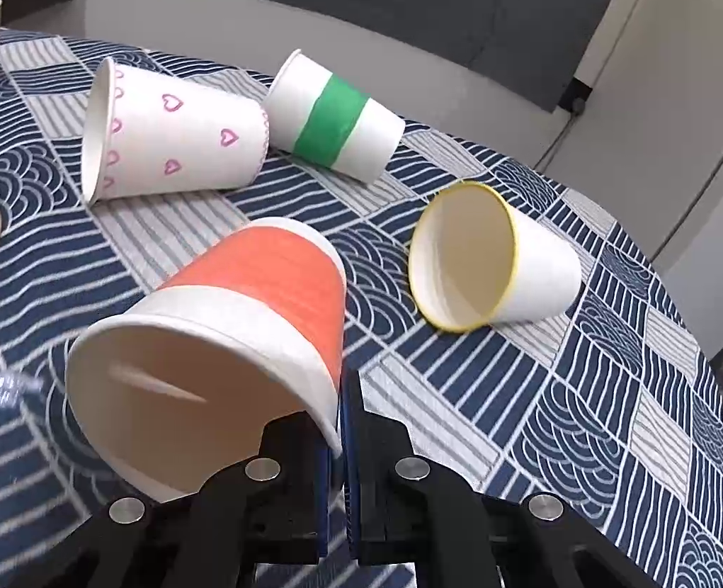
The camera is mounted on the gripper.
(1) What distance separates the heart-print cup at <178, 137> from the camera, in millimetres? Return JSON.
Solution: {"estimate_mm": 180}
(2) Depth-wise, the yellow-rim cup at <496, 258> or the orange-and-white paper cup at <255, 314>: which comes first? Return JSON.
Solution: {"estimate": "orange-and-white paper cup"}
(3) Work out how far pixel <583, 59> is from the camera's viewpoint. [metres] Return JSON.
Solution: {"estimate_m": 0.860}
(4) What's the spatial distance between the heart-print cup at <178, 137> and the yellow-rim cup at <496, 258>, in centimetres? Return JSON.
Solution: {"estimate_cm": 16.1}
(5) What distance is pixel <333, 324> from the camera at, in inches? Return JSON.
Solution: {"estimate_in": 4.7}
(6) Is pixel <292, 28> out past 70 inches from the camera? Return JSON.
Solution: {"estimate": false}
